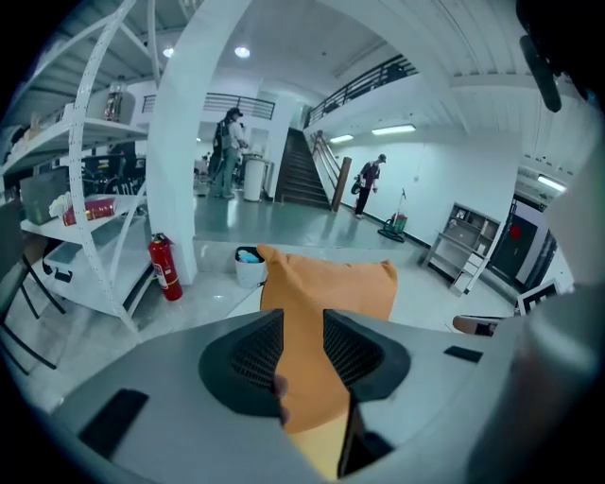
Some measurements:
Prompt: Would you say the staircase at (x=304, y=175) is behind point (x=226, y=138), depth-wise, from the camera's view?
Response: Yep

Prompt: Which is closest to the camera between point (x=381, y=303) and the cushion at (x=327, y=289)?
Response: The cushion at (x=327, y=289)

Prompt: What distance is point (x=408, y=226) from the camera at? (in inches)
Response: Around 108.2 inches

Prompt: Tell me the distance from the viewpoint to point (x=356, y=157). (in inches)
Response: Around 164.6 inches

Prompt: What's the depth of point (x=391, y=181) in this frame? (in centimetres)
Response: Around 309.9 centimetres

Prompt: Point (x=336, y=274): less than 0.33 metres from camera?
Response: Yep

